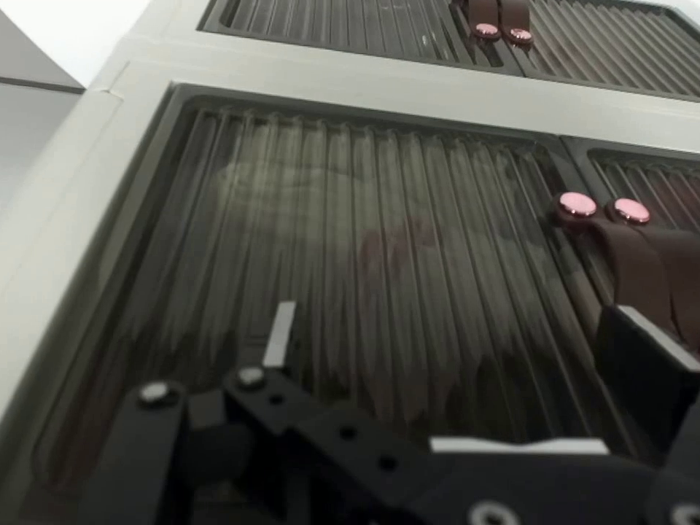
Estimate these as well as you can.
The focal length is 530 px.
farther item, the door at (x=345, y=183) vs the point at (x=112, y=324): the door at (x=345, y=183)
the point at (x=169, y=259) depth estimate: 18.8 centimetres
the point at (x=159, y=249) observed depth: 19.1 centimetres
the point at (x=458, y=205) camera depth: 23.2 centimetres
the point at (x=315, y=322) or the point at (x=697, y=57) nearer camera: the point at (x=315, y=322)
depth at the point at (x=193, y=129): 24.6 centimetres
